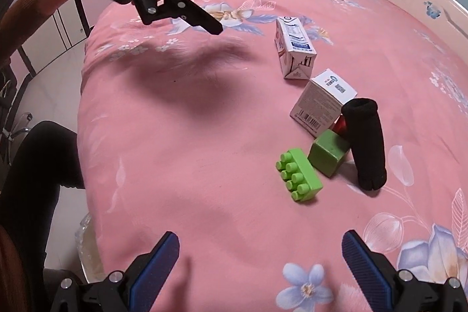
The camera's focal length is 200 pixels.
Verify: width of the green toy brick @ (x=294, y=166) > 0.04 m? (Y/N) N
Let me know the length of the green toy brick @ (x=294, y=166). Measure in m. approx. 0.045 m
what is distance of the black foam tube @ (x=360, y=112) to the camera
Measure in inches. approx. 5.5 in
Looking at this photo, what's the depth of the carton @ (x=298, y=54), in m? approx. 0.211 m
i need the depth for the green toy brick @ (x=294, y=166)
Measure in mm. approx. 168 mm
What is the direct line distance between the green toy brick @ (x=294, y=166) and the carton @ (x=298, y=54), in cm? approx. 14.8 cm
